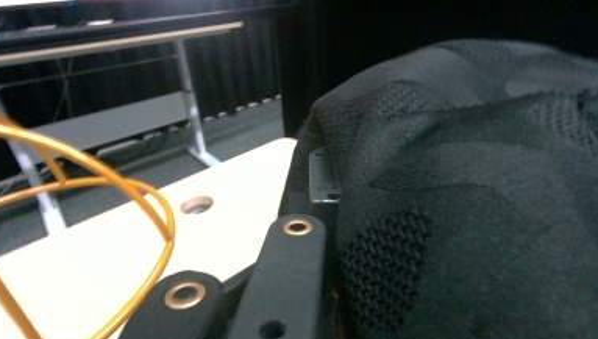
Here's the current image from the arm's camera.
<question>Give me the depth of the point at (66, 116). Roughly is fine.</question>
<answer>169 cm</answer>
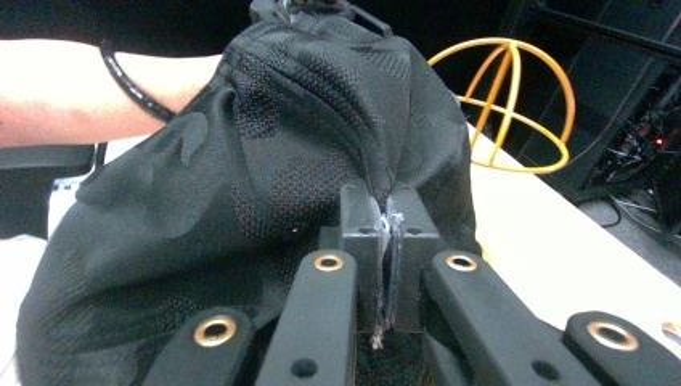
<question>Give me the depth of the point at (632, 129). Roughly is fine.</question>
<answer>162 cm</answer>
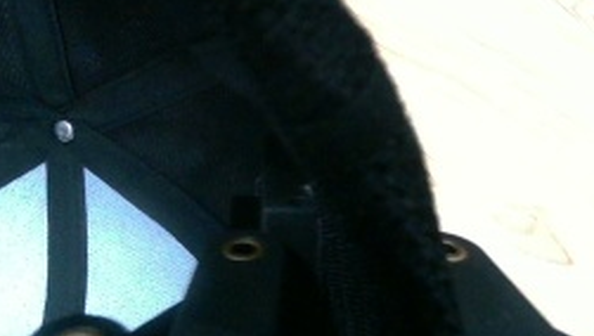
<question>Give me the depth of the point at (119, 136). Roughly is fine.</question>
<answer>18 cm</answer>
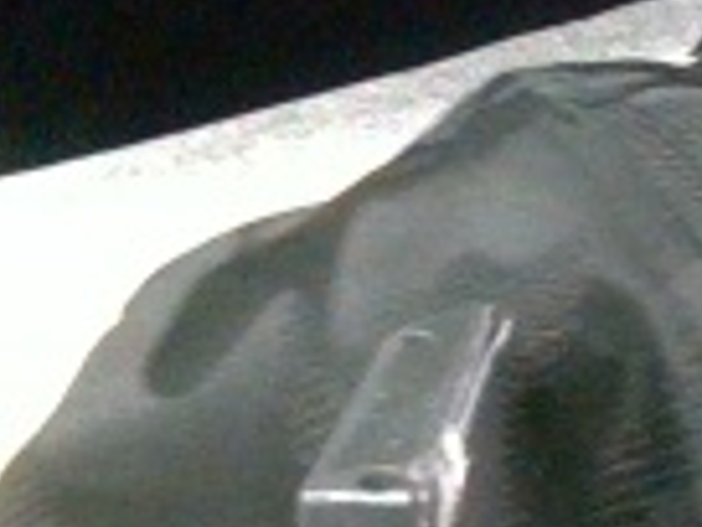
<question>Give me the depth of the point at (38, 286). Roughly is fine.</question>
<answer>55 cm</answer>
